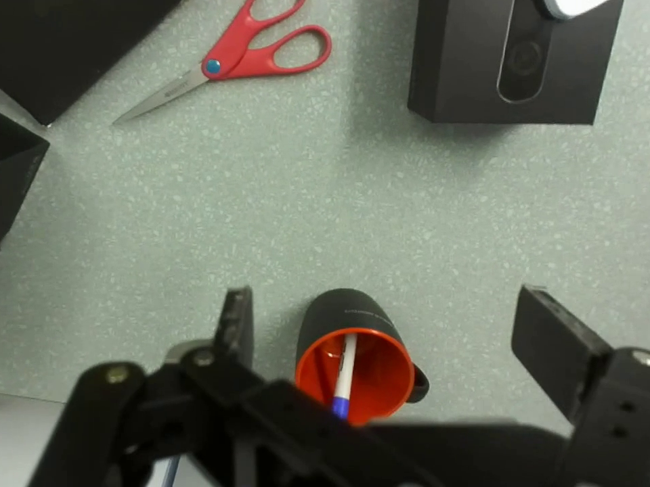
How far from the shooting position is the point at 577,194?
1.381 ft

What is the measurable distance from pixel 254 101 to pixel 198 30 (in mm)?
63

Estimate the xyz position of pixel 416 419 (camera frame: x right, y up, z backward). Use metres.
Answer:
(0.090, -0.174, -0.501)

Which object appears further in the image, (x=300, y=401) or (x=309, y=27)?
(x=309, y=27)

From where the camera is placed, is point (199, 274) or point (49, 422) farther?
point (49, 422)

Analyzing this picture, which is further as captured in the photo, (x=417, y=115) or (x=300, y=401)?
(x=417, y=115)

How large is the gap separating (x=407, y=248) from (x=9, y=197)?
319mm

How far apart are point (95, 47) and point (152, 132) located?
0.234 ft

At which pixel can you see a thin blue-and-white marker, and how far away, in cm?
[344, 374], 39.2 cm

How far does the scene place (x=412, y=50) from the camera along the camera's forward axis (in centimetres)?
37.1

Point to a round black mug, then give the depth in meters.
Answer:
(348, 314), 0.378 meters

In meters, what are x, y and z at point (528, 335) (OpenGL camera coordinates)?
(0.061, -0.028, -0.155)

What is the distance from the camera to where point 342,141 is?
0.393 meters

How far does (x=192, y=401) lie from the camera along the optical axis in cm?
10.8

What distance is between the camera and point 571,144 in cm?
40.5

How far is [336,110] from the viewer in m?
0.384

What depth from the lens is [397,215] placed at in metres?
0.419

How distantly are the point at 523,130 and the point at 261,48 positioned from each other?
0.211 meters

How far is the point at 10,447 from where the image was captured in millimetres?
770
